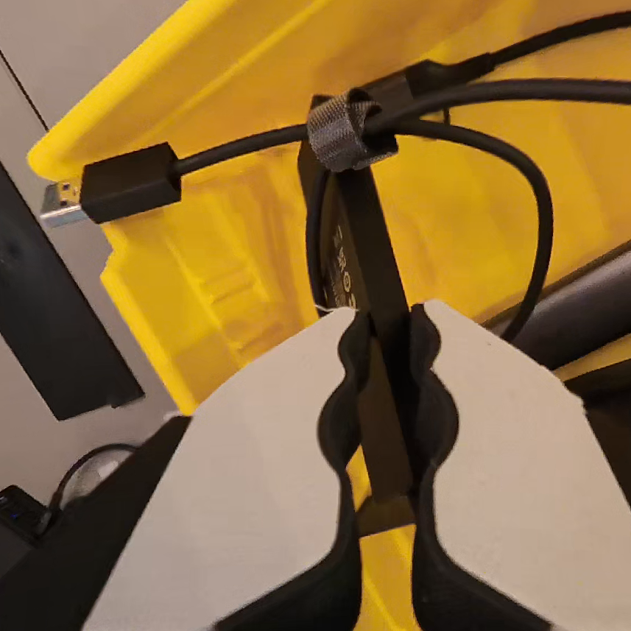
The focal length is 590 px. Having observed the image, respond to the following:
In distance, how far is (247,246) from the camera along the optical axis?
0.703 ft

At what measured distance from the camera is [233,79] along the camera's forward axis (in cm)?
16.9

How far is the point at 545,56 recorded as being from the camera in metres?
0.195

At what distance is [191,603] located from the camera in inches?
2.60

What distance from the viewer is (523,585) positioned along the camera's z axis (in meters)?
0.063

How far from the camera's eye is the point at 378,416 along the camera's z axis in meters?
0.137
